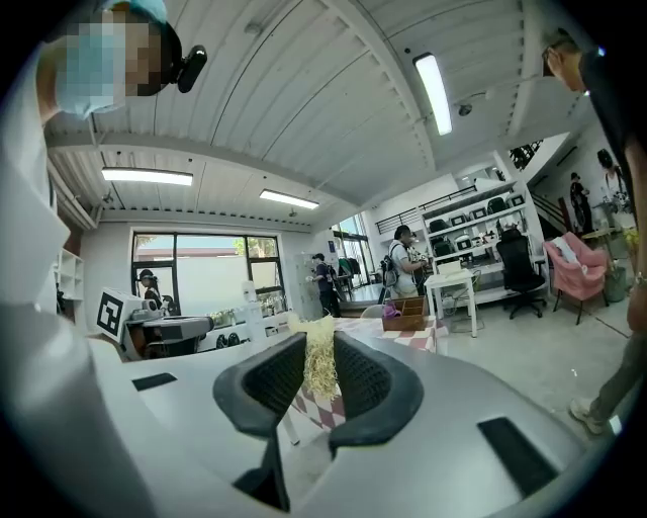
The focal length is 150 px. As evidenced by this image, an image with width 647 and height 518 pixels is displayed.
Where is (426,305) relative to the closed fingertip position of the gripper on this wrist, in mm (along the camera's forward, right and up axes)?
(534, 517, -181)

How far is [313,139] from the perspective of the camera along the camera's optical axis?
177.7cm

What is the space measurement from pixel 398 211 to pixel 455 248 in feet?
20.000

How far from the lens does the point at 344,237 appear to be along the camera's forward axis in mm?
6314

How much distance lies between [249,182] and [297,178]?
85.7 cm

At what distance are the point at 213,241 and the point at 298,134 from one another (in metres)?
3.047

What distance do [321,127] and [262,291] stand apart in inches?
149.22

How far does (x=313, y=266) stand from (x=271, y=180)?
2490mm

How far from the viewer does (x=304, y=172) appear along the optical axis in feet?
8.083

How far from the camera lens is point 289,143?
1.771m

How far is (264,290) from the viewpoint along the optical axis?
393.6 centimetres

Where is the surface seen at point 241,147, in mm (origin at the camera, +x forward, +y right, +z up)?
(1618, -1055, 1444)

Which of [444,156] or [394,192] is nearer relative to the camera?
[444,156]

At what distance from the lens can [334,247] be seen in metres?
5.580

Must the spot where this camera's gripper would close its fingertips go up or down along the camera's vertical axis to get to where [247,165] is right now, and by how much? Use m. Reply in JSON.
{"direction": "up", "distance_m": 1.296}

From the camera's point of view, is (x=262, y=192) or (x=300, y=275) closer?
(x=262, y=192)

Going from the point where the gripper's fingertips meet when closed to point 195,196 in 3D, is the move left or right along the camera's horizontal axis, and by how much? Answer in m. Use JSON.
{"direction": "left", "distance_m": 2.302}

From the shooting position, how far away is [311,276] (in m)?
4.094

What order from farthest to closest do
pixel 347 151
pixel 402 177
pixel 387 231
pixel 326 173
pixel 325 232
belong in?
pixel 387 231
pixel 325 232
pixel 402 177
pixel 326 173
pixel 347 151

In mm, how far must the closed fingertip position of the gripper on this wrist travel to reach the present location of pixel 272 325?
3745

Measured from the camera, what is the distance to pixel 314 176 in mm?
2630

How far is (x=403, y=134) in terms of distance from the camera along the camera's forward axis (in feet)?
5.866

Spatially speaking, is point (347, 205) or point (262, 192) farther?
point (347, 205)

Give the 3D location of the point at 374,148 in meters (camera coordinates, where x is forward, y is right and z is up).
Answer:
(2.087, 0.858, 1.755)

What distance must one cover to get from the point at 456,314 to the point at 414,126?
2.970 meters

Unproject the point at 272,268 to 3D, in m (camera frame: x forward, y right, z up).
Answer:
(4.254, -1.403, -0.336)

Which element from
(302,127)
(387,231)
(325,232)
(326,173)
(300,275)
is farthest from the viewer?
(387,231)
